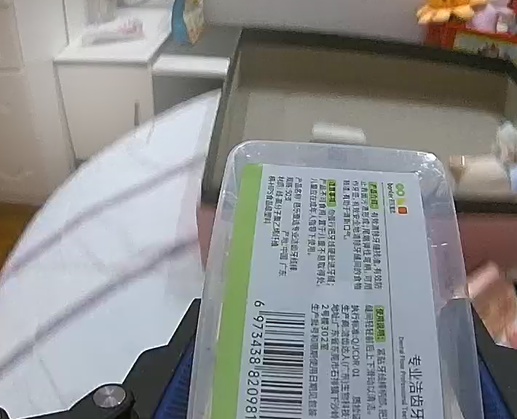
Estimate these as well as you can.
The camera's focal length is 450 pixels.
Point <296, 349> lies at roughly 8 cm from the camera.
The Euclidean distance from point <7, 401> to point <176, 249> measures 14 cm.
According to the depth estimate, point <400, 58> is 41 cm from the camera.
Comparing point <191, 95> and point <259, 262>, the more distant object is point <191, 95>.
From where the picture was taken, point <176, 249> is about 27 cm away.
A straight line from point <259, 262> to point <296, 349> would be 2 cm long.
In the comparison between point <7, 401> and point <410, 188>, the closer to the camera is point <410, 188>.
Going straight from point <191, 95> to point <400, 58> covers 87 cm.
